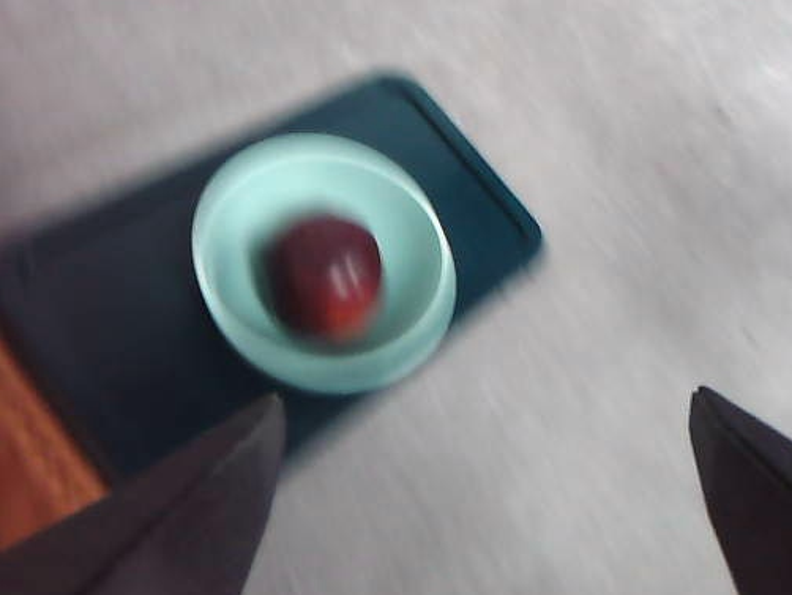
Under 20 cm from my fingertips to the bowl at (234,288)? no
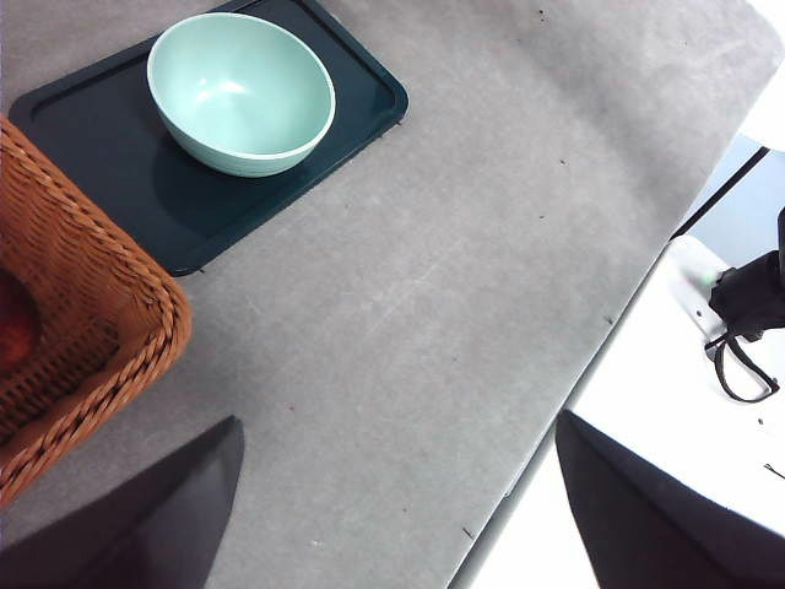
Under 40 cm from my fingertips to the basket at (112,319)? yes
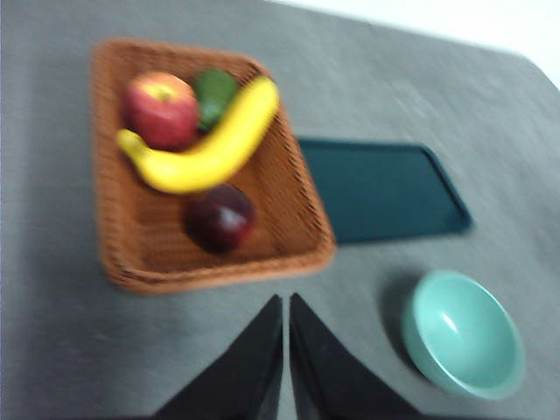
Under 9.7 cm from my fingertips to the plum at (220,218)? no
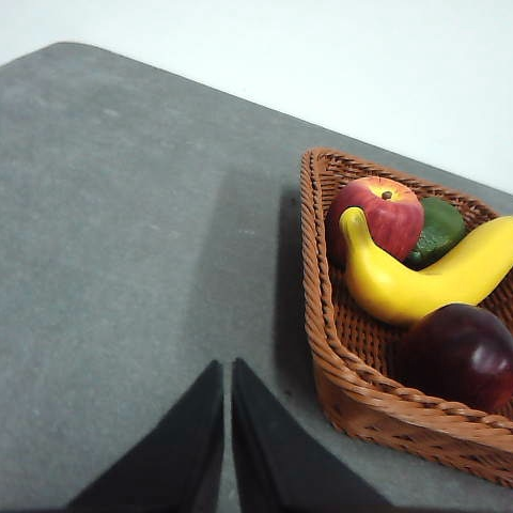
Under 50 cm from my fingertips to the green fruit at (439,227)? yes
